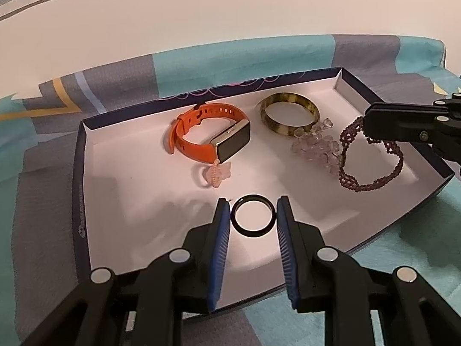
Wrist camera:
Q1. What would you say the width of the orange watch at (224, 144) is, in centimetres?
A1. Looks like 7.0 cm.

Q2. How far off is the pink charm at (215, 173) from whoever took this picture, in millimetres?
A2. Estimated at 203 mm.

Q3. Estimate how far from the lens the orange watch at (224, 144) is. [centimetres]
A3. Maybe 21.2 cm.

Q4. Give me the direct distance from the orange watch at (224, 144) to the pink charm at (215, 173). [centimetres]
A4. Estimated: 2.5 cm.

